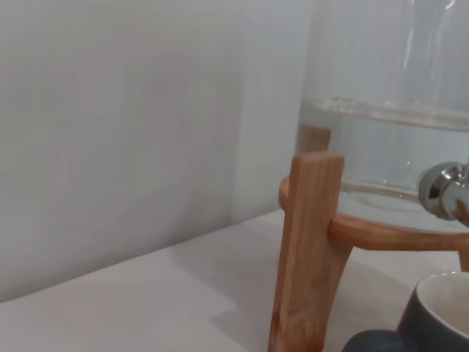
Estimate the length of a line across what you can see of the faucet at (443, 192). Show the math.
True size ≈ 3.2 cm
Edges: (443, 163), (443, 218)
Size in the image = 218 - 163 = 55 px
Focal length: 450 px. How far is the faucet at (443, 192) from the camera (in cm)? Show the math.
Depth = focal length · true size / size in the image = 450 · 3.2 / 55 = 26.2 cm
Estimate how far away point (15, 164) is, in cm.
33.4
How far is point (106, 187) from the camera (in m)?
0.397
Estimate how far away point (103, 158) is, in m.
0.387
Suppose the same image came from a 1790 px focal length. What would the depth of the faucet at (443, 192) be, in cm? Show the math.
Depth = focal length · true size / size in the image = 1790 · 3.2 / 55 = 104.1 cm
